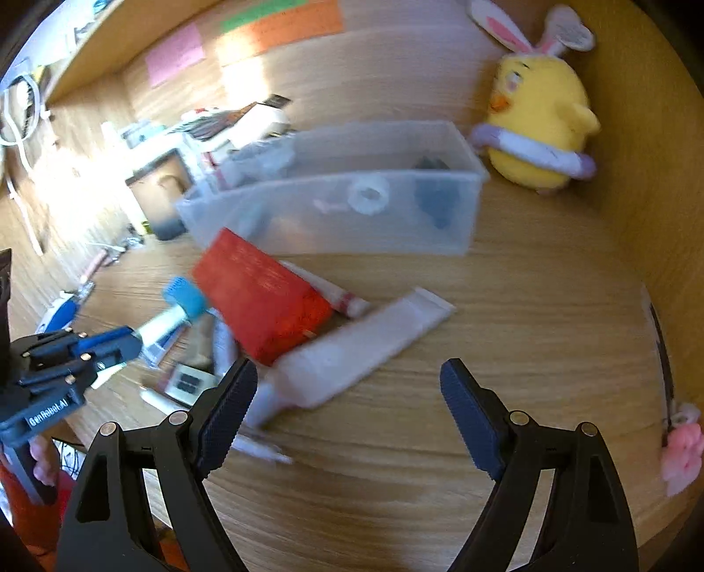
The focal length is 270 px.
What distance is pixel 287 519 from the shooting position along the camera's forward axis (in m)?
0.100

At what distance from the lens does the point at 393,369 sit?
0.503 feet

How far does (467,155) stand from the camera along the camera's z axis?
178 millimetres

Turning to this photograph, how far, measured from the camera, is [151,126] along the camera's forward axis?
0.371 meters

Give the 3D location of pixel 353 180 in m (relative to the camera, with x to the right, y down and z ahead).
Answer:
(0.004, -0.075, 0.171)

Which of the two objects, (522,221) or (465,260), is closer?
(465,260)

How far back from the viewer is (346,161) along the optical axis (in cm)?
30.8

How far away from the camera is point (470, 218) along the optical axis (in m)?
0.178

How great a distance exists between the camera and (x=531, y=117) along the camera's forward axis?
182 mm

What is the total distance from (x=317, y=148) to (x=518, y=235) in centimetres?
24.7

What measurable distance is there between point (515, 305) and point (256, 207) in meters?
0.208

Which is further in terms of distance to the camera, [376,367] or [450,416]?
[376,367]

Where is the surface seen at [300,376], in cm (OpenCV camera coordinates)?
(-2.5, 4.7, 14.4)

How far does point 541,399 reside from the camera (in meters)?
0.118

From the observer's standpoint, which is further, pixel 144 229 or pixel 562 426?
pixel 144 229

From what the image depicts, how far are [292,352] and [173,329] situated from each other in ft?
0.383

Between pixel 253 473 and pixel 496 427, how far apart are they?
0.416 ft

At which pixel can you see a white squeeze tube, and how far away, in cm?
(352, 357), 15.2 cm
